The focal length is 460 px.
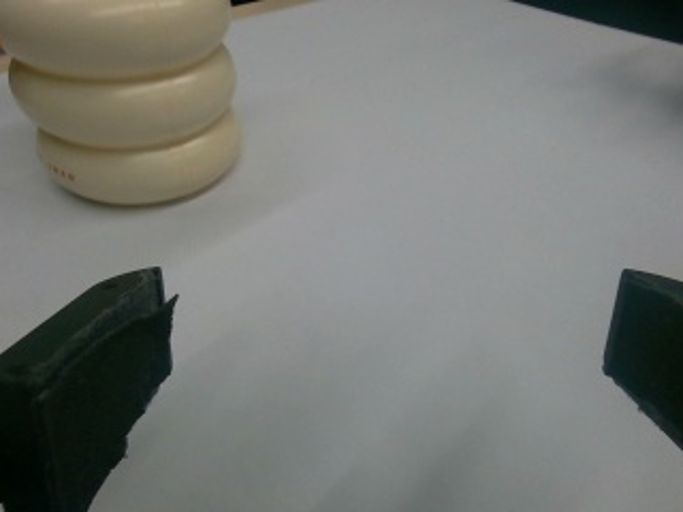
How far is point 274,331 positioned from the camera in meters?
0.181

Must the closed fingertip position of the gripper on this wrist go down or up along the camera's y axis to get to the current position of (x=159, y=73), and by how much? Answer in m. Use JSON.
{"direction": "up", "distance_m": 0.085}

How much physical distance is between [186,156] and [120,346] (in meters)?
0.172

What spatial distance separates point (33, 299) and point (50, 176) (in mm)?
90

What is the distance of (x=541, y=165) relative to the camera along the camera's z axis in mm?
292

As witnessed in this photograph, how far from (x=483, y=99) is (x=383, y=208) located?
0.172m

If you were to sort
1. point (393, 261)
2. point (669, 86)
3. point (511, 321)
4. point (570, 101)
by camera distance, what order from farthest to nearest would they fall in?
point (669, 86)
point (570, 101)
point (393, 261)
point (511, 321)

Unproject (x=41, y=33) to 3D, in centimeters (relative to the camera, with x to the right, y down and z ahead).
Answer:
(-11.5, -8.5, 17.5)

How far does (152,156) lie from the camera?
0.714ft

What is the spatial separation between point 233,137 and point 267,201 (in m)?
0.042

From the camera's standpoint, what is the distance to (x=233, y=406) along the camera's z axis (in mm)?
157

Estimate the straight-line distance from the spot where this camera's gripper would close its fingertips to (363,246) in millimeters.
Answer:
110

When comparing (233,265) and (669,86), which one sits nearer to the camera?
(233,265)

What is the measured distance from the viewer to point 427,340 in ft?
0.603

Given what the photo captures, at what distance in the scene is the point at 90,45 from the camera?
0.584ft

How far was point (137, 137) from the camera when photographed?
208mm

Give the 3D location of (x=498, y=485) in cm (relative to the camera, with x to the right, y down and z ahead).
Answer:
(4.9, 7.2, 14.5)

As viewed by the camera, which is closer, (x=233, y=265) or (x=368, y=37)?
(x=233, y=265)

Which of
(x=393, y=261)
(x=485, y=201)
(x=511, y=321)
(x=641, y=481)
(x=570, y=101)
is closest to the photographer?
(x=641, y=481)

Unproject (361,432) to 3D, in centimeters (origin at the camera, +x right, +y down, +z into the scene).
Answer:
(0.7, 5.9, 15.4)

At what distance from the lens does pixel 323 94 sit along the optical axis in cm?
34.0

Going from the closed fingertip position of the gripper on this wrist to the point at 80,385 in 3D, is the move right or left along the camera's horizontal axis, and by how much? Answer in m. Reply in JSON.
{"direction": "left", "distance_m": 0.047}

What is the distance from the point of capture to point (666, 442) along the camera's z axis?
15.9cm

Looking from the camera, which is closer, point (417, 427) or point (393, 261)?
point (417, 427)

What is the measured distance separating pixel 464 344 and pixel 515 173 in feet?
0.464

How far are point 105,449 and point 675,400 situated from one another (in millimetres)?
91

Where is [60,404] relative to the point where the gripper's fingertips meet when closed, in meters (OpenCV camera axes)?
(-0.047, 0.013, -0.054)
